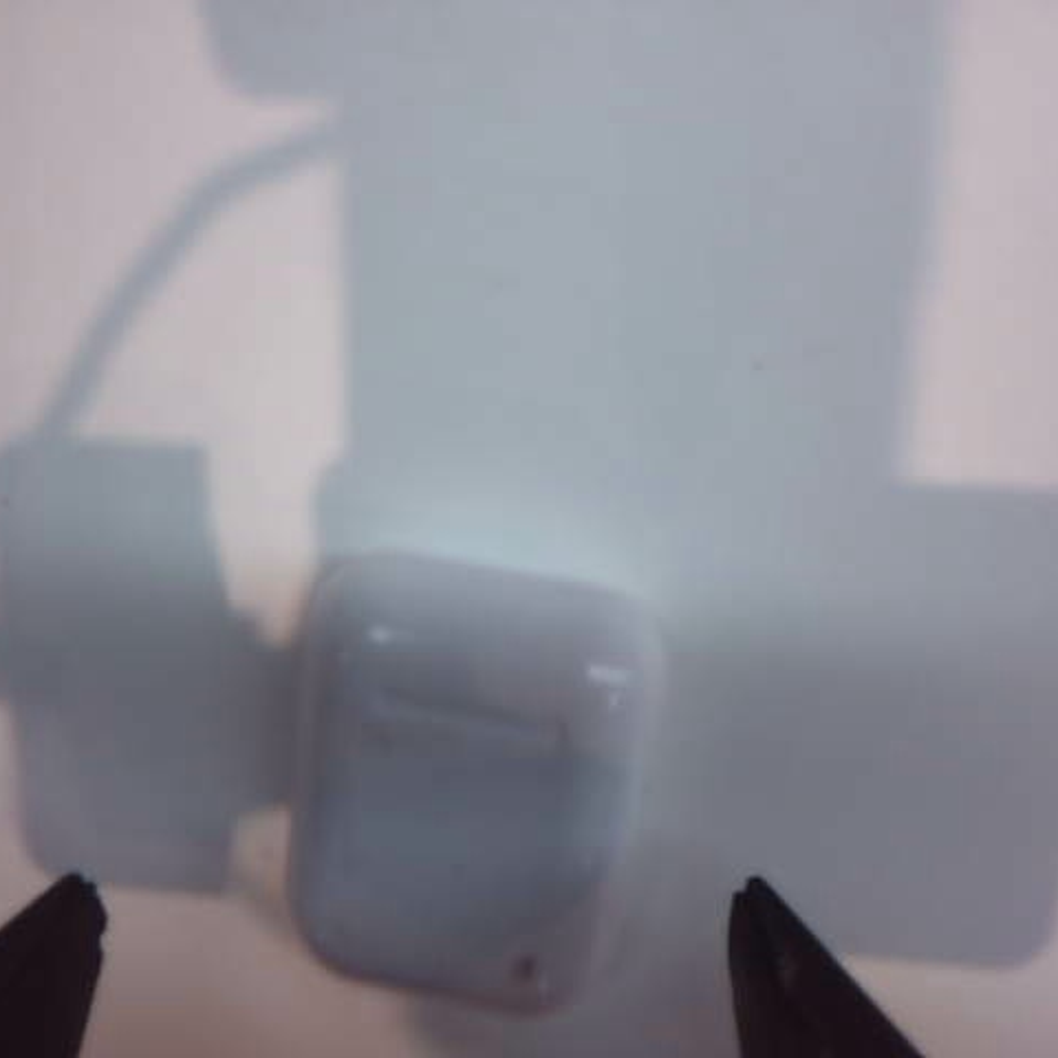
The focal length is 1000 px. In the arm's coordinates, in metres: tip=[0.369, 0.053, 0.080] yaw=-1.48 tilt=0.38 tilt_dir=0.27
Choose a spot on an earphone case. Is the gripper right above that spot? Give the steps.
Earphone case: pixel (470, 772)
Spot straight below the gripper: (463, 788)
Offset right in the picture ~ 0.001 m
Offset up in the picture ~ 0.002 m
Picture right, in the arm's axes = (cos(yaw), sin(yaw)) = (cos(-1.48), sin(-1.48)) = (0.091, -0.996)
Picture up, in the arm's axes = (-sin(yaw), cos(yaw)) = (0.996, 0.091)
Move = offset right * picture right + offset up * picture up = 0.001 * (0.091, -0.996) + 0.002 * (0.996, 0.091) = (0.002, -0.001) m
Goal = tip + move = (0.369, 0.053) + (0.002, -0.001) = (0.371, 0.052) m
Length of the move = sqrt(0.002**2 + (-0.001)**2) = 0.002 m
Lined up (within 0.02 m)? 0.002 < 0.02, so yes
